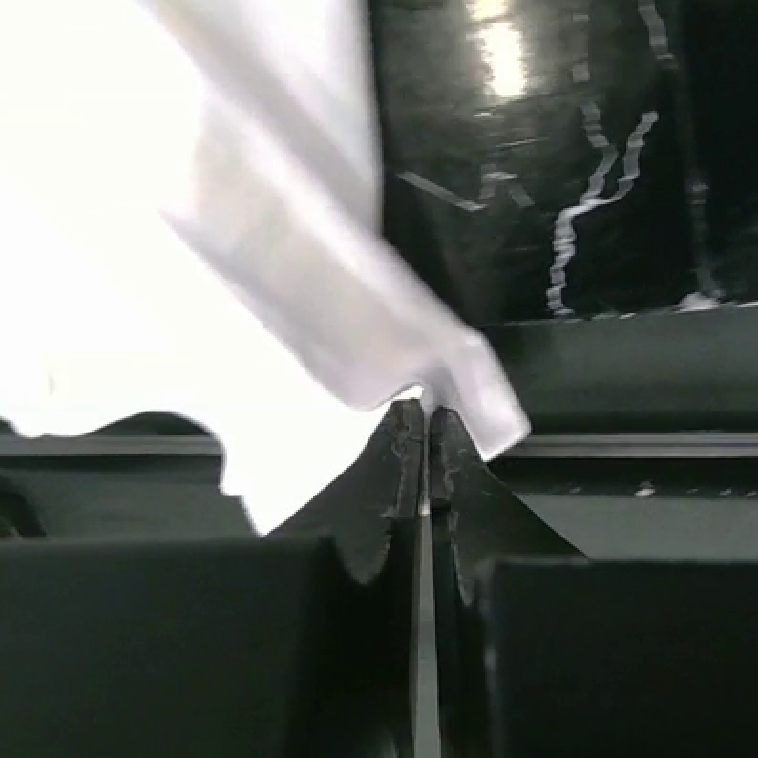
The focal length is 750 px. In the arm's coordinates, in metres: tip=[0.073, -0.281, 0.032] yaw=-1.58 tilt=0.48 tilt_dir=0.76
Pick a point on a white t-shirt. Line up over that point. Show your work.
White t-shirt: pixel (73, 157)
Where the gripper would land: (447, 401)
Gap right in the image ≈ -0.089 m
Gap up in the image ≈ 0.042 m
Image right, in the arm's axes = (cos(yaw), sin(yaw)) = (cos(-1.58), sin(-1.58)) = (-0.009, -1.000)
Image up, in the arm's axes = (-sin(yaw), cos(yaw)) = (1.000, -0.009)
Move = gap right * image right + gap up * image up = -0.089 * (-0.009, -1.000) + 0.042 * (1.000, -0.009) = (0.043, 0.089) m
New position = tip + move = (0.073, -0.281) + (0.043, 0.089) = (0.116, -0.192) m
Length of the move = sqrt(0.043^2 + 0.089^2) = 0.099 m
Lined up before moving (within 0.02 m)? 0.099 >= 0.02, so no
